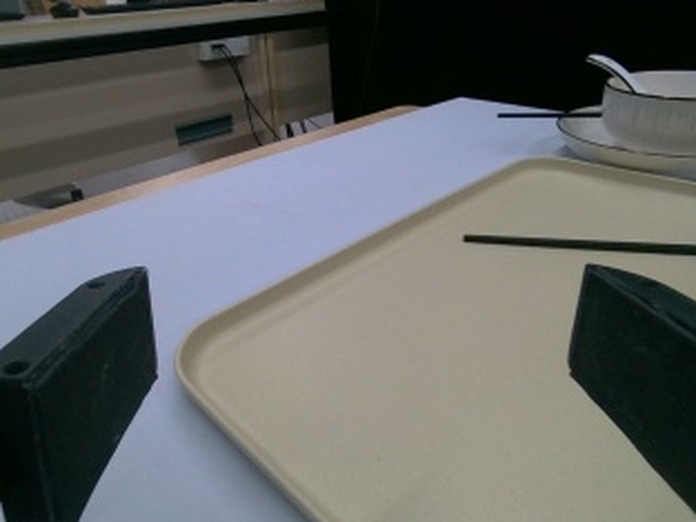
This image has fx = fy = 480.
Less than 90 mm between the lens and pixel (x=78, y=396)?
Yes
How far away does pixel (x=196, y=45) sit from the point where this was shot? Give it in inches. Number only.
53.8
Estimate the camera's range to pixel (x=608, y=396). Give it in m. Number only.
0.092
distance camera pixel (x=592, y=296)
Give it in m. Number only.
0.095
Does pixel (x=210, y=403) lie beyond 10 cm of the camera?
Yes
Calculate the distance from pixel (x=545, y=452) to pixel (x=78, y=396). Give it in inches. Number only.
6.8
